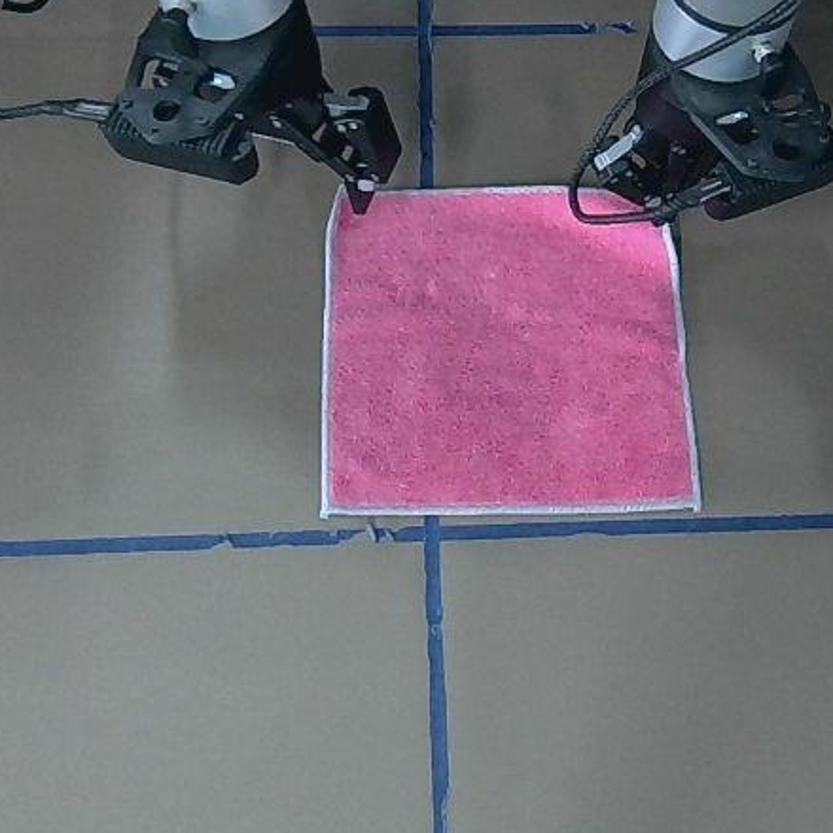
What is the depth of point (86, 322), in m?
0.885
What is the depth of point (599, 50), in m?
0.998
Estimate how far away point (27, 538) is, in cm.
81.8
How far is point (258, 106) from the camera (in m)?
0.747
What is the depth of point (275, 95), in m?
0.742
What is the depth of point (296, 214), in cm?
92.2
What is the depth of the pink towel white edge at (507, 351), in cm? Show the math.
Edges: (326, 351), (688, 351)
Actual size ≈ 24.6 cm
Size in the image = 688 − 326 = 362 px
Focal length ≈ 1310 px
Depth = focal length × actual size ÷ size in the image = 1310 × 24.6 ÷ 362 = 89.0 cm
